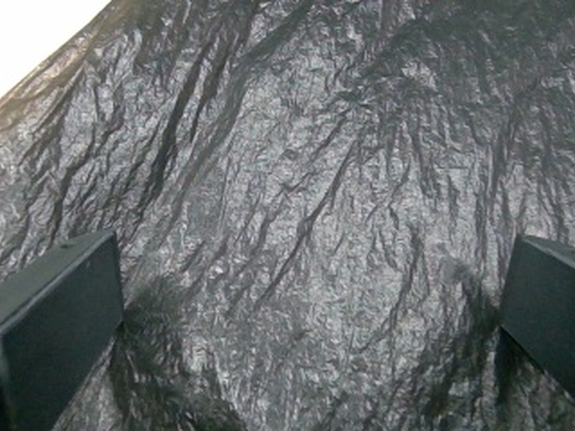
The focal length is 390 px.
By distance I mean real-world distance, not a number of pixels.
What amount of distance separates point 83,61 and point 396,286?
11.5 centimetres

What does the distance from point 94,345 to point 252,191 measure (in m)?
0.051

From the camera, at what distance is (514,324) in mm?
86

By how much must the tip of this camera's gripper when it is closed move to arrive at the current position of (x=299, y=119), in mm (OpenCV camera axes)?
(-1, -35, 4)

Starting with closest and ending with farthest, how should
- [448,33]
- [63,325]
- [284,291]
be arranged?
1. [63,325]
2. [284,291]
3. [448,33]

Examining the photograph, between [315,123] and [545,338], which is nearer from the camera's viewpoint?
[545,338]

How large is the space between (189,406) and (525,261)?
0.076m

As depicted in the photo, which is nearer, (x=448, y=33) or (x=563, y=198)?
(x=563, y=198)

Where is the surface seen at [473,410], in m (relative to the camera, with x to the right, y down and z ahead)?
(0.039, 0.041, 0.083)

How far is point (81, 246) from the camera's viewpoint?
73 mm

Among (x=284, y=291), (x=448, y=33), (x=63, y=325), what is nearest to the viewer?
(x=63, y=325)

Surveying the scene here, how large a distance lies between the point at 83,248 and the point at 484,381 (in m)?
0.087

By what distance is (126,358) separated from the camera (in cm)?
8.5

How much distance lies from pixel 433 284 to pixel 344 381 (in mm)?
31

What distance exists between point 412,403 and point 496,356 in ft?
0.071

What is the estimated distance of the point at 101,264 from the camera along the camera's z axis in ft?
0.247

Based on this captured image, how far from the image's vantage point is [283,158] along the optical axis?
0.357 ft

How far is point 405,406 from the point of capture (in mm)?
84

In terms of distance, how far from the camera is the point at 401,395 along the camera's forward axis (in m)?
0.084

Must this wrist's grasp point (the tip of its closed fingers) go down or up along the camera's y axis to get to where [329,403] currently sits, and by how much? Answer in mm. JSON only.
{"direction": "down", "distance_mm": 34}

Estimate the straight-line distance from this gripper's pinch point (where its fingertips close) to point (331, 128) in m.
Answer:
0.033

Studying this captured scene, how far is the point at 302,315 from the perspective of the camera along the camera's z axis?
91mm

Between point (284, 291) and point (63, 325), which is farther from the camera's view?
point (284, 291)

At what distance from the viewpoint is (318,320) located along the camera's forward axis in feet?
0.296

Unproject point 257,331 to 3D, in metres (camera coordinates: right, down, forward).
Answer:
(-0.007, 0.026, 0.089)

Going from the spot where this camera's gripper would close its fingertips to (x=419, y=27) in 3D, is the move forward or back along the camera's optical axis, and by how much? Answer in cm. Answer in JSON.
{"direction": "forward", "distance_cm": 2.9}

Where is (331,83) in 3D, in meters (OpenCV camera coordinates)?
(0.014, -0.042, 0.125)
